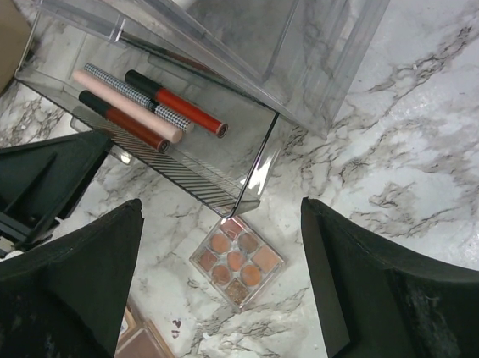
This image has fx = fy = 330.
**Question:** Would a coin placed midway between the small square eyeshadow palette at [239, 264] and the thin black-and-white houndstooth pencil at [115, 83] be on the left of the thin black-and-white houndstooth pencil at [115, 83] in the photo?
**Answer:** No

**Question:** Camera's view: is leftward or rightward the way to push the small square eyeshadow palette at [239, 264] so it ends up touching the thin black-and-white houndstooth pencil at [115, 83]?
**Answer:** Leftward

